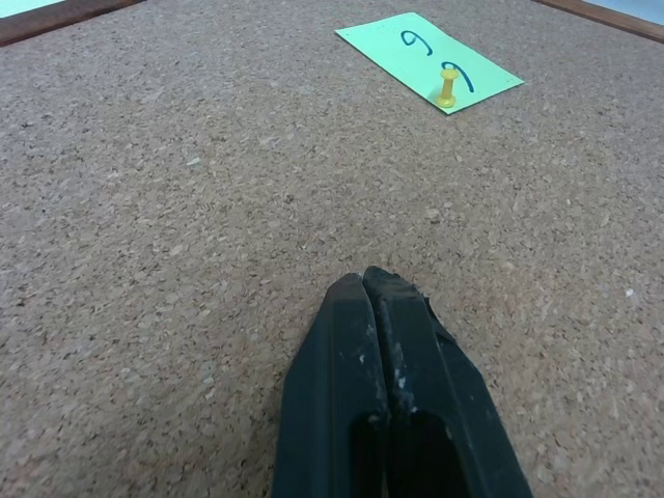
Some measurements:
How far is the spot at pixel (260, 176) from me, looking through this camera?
~13 centimetres

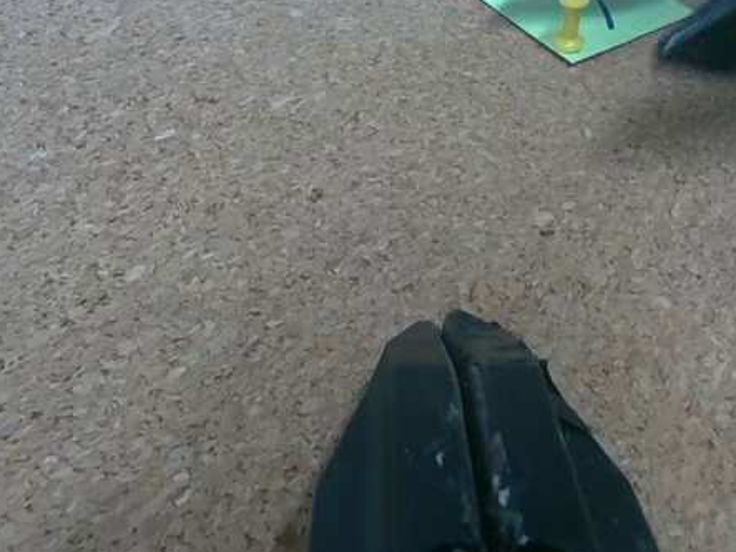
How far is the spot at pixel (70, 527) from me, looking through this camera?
~9 centimetres

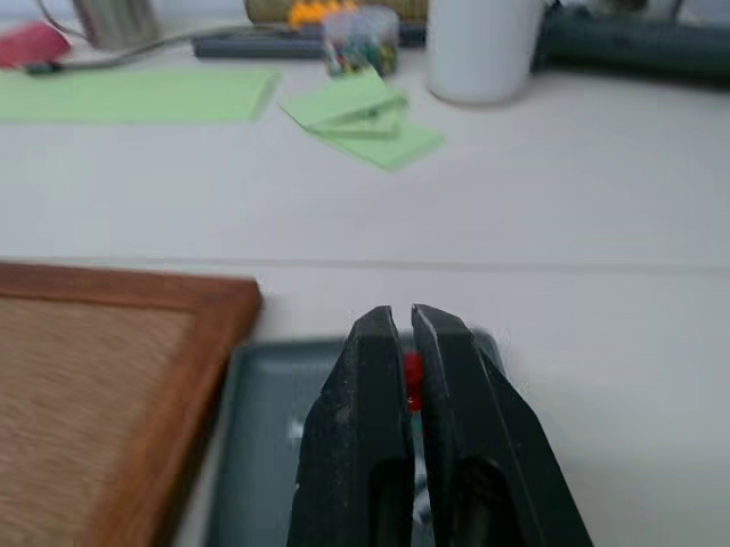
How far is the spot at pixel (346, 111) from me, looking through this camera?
~32 centimetres

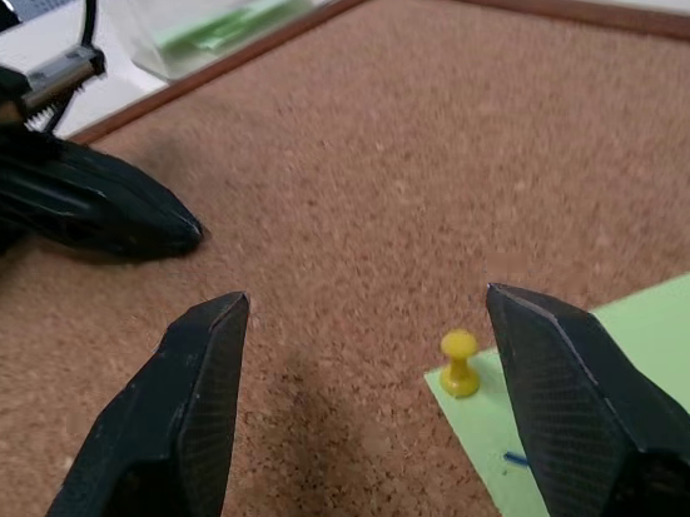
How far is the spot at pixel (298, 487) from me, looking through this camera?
~10 centimetres

